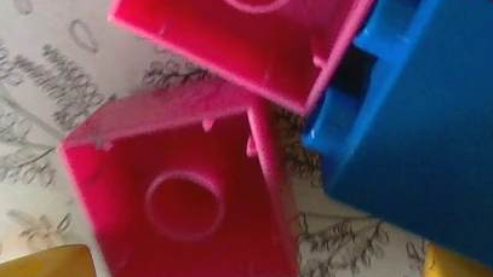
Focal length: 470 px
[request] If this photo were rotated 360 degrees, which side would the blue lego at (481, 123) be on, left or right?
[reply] right
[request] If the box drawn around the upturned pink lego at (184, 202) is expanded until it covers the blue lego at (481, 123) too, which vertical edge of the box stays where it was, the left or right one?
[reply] left
